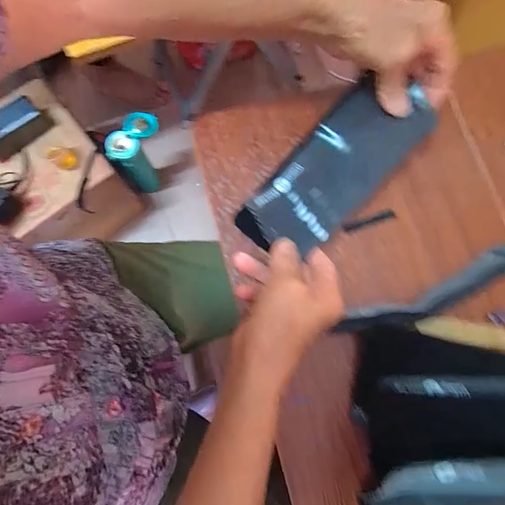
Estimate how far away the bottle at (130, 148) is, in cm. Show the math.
Edges: (142, 112), (143, 192)
Actual size ≈ 19.4 cm
Apparent size = √((143 − 142)² + (192 − 112)²) = 80 px
Focal length ≈ 320 px
Depth = focal length × actual size ÷ apparent size = 320 × 19.4 ÷ 80 = 77.6 cm
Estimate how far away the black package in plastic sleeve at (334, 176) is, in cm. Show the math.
Edges: (417, 83), (263, 249)
Actual size ≈ 21.6 cm
Apparent size = √((417 − 263)² + (249 − 83)²) = 226 px
Depth = focal length × actual size ÷ apparent size = 320 × 21.6 ÷ 226 = 30.6 cm
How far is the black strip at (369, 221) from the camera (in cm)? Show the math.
Edges: (342, 229), (395, 212)
Actual size ≈ 5.7 cm
Apparent size = √((395 − 342)² + (229 − 212)²) = 56 px
Depth = focal length × actual size ÷ apparent size = 320 × 5.7 ÷ 56 = 32.6 cm
